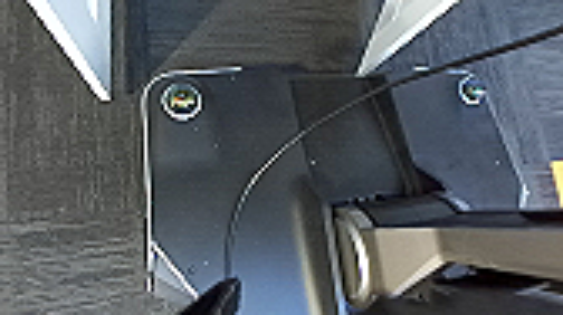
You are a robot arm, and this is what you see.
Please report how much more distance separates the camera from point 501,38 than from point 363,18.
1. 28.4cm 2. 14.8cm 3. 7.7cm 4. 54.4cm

2

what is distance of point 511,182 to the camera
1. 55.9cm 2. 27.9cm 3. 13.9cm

1

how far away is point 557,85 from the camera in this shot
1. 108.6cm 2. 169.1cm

1

